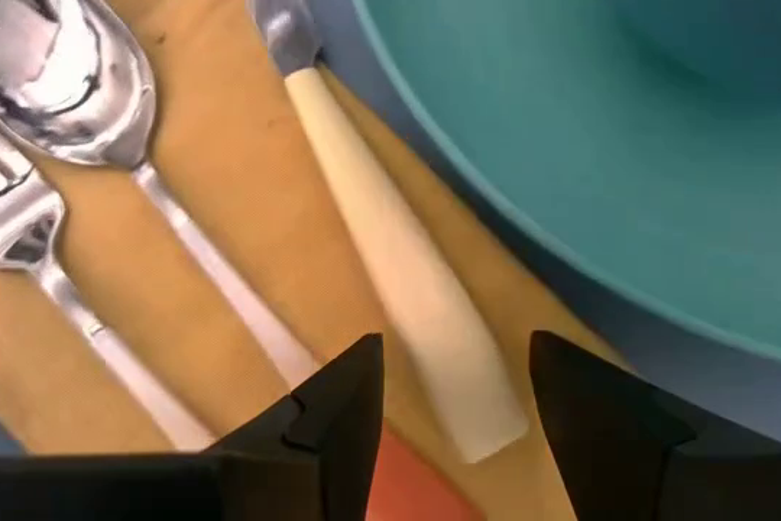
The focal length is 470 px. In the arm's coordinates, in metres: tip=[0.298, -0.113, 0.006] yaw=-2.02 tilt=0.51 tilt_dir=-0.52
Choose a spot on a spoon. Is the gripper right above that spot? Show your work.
Spoon: pixel (61, 87)
Where the gripper would land: (453, 347)
Error right in the picture ≈ -0.099 m
Error up in the picture ≈ 0.064 m
Picture right, in the arm's axes = (cos(yaw), sin(yaw)) = (cos(-2.02), sin(-2.02)) = (-0.434, -0.901)
Picture up, in the arm's axes = (-sin(yaw), cos(yaw)) = (0.901, -0.434)
Move = error right × picture right + error up × picture up = -0.099 × (-0.434, -0.901) + 0.064 × (0.901, -0.434) = (0.101, 0.061) m
New position = tip + move = (0.298, -0.113) + (0.101, 0.061) = (0.399, -0.052) m
Length of the move = √(0.101² + 0.061²) = 0.118 m
Lined up (within 0.02 m)? 0.118 ≥ 0.02, so no
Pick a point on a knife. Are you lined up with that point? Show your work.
Knife: pixel (399, 326)
Where the gripper would land: (453, 347)
Error right in the picture ≈ -0.013 m
Error up in the picture ≈ 0.005 m
Picture right, in the arm's axes = (cos(yaw), sin(yaw)) = (cos(-2.02), sin(-2.02)) = (-0.434, -0.901)
Picture up, in the arm's axes = (-sin(yaw), cos(yaw)) = (0.901, -0.434)
Move = error right × picture right + error up × picture up = -0.013 × (-0.434, -0.901) + 0.005 × (0.901, -0.434) = (0.010, 0.010) m
New position = tip + move = (0.298, -0.113) + (0.010, 0.010) = (0.308, -0.103) m
Length of the move = √(0.010² + 0.010²) = 0.014 m
Lined up (within 0.02 m)? 0.014 < 0.02, so yes
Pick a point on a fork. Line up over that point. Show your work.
Fork: pixel (9, 233)
Where the gripper would land: (453, 347)
Error right in the picture ≈ -0.111 m
Error up in the picture ≈ 0.028 m
Picture right, in the arm's axes = (cos(yaw), sin(yaw)) = (cos(-2.02), sin(-2.02)) = (-0.434, -0.901)
Picture up, in the arm's axes = (-sin(yaw), cos(yaw)) = (0.901, -0.434)
Move = error right × picture right + error up × picture up = -0.111 × (-0.434, -0.901) + 0.028 × (0.901, -0.434) = (0.073, 0.088) m
New position = tip + move = (0.298, -0.113) + (0.073, 0.088) = (0.371, -0.025) m
Length of the move = √(0.073² + 0.088²) = 0.114 m
Lined up already (within 0.02 m)? 0.114 ≥ 0.02, so no
